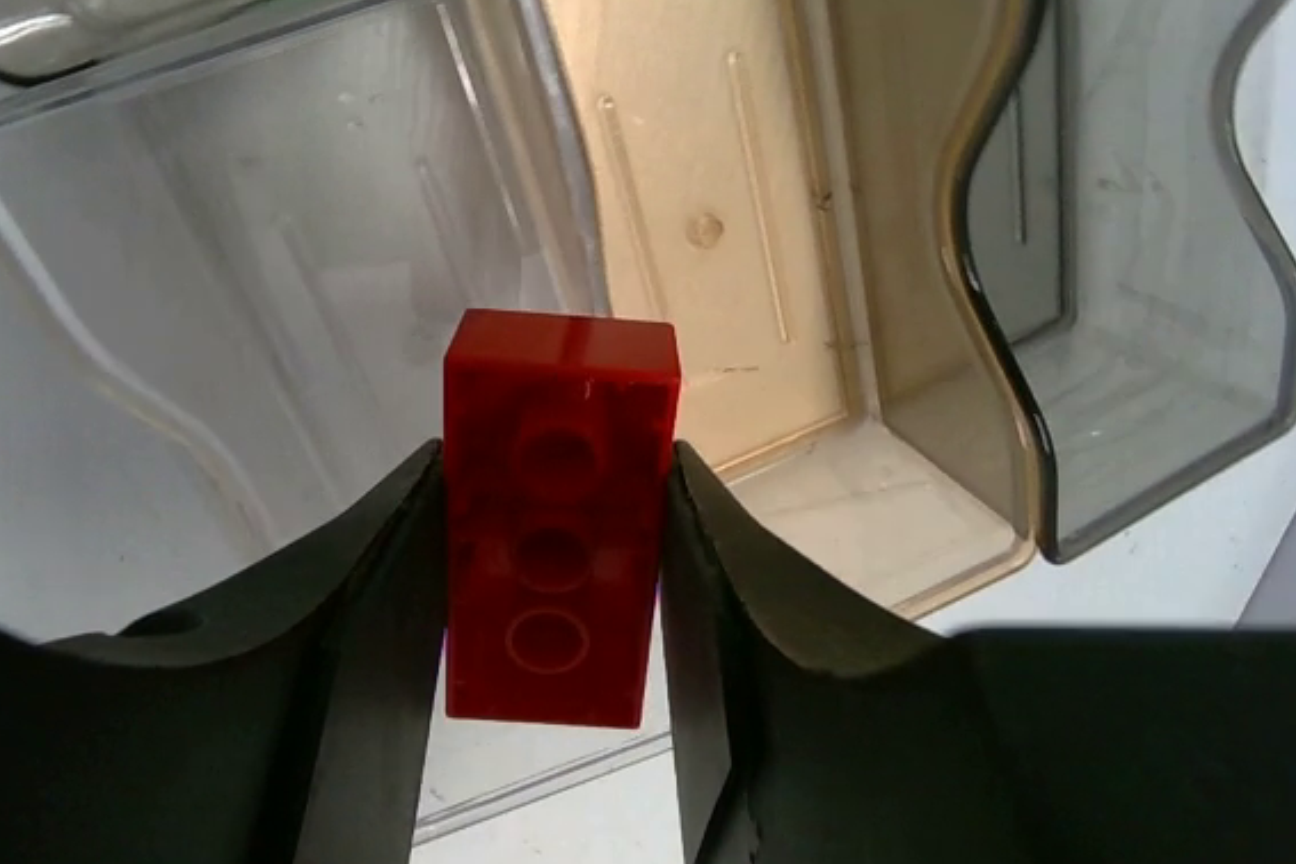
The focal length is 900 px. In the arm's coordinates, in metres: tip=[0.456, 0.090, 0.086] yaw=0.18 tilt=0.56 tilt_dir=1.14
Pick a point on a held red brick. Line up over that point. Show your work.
Held red brick: at (554, 577)
Where the gripper would land: (557, 458)
Offset right in the picture ≈ -0.006 m
Offset up in the picture ≈ -0.006 m
Picture right, in the arm's axes = (cos(yaw), sin(yaw)) = (cos(0.18), sin(0.18)) = (0.984, 0.179)
Picture up, in the arm's axes = (-sin(yaw), cos(yaw)) = (-0.179, 0.984)
Move = offset right * picture right + offset up * picture up = -0.006 * (0.984, 0.179) + (-0.006) * (-0.179, 0.984) = (-0.005, -0.007) m
Goal = tip + move = (0.456, 0.090) + (-0.005, -0.007) = (0.451, 0.083) m
Distance to move = sqrt((-0.005)^2 + (-0.007)^2) = 0.009 m
Lined up before the move (within 0.02 m)? 0.009 < 0.02, so yes
